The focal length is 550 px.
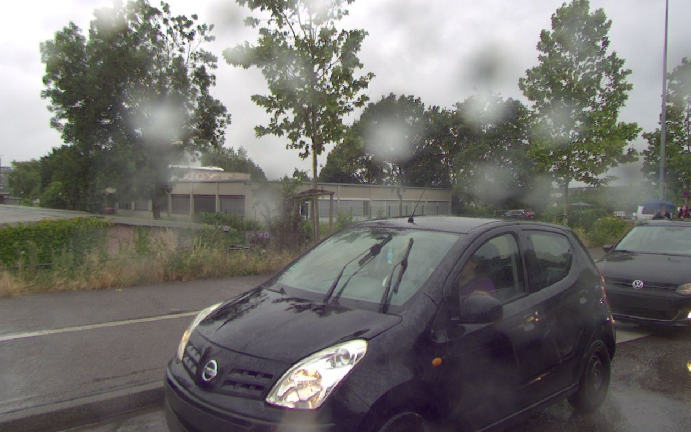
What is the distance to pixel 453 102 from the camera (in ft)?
222

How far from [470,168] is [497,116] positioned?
11.7 m

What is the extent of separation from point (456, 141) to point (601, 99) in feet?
155

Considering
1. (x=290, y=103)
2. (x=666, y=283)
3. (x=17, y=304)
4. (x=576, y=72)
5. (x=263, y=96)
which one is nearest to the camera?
(x=17, y=304)

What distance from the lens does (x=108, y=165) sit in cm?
3099

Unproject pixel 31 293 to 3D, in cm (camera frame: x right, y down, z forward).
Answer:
(-424, 101, 708)

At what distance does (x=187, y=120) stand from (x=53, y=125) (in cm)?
820

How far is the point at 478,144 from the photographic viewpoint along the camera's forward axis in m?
62.9

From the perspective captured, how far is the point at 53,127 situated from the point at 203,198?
20.2 metres

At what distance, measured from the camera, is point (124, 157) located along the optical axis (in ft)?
98.0

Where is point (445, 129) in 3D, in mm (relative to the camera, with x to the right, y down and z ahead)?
(12946, -10911, 72398)

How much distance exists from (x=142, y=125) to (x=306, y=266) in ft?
102

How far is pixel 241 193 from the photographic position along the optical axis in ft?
154

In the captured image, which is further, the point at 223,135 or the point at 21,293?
the point at 223,135

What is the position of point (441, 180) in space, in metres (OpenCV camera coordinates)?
(13.12, -4.69, 76.79)

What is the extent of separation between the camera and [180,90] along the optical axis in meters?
35.4

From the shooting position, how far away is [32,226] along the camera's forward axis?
17313 mm

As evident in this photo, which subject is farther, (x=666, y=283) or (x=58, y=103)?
(x=58, y=103)

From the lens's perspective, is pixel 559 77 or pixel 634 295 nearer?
pixel 634 295

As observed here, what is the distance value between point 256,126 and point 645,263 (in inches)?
308

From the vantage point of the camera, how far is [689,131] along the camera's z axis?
2874 centimetres

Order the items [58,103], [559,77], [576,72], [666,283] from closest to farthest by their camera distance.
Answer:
1. [666,283]
2. [559,77]
3. [576,72]
4. [58,103]

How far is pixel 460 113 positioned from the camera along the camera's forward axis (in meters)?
68.1
